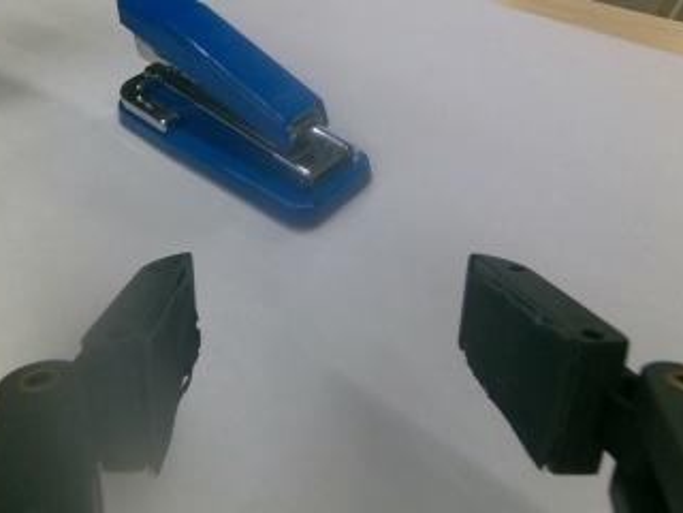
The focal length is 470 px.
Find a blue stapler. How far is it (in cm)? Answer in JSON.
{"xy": [216, 105], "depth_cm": 20.5}
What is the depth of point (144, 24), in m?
0.201
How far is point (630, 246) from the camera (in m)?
0.175
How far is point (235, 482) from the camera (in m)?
0.129
